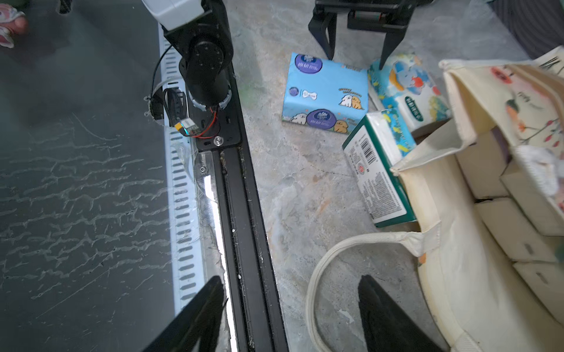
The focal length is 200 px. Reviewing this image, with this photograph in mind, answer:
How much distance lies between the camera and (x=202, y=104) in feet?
1.025

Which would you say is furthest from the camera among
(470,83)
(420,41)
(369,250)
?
(420,41)

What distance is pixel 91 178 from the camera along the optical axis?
0.979 feet

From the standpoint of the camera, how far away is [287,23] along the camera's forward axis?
17.83 inches

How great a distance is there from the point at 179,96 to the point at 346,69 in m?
0.291

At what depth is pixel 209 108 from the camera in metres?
0.329

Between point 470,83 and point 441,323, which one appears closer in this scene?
point 470,83

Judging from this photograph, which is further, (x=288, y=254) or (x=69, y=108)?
(x=69, y=108)

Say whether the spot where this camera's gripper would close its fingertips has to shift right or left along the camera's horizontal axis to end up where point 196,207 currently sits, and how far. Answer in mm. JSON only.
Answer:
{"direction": "left", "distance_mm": 137}

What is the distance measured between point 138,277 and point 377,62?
48.8 cm

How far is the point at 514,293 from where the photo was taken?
0.282 meters

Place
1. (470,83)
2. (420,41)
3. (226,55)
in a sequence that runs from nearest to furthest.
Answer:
(470,83), (226,55), (420,41)

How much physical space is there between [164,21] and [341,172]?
302 millimetres

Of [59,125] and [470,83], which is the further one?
[59,125]

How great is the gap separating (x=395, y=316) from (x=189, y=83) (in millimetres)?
320

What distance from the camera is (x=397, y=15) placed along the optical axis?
239mm

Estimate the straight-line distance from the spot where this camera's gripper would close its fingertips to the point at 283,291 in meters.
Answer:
0.204

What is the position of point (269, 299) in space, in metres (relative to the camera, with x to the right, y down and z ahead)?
(-0.025, 0.161, 0.271)

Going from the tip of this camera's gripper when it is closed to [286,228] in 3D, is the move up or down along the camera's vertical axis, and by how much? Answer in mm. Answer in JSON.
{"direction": "down", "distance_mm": 27}

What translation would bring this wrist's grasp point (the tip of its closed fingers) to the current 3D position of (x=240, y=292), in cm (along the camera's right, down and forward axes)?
(-6.5, 9.9, 17.4)

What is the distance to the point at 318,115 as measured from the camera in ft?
1.084

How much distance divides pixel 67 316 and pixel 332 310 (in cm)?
33.2

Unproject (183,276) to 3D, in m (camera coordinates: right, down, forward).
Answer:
(-0.139, 0.129, 0.265)

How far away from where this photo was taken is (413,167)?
0.232 metres

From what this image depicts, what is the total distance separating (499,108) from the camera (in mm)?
177

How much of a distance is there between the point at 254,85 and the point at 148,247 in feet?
1.012

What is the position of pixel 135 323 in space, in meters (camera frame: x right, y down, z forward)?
(-0.188, 0.173, 0.244)
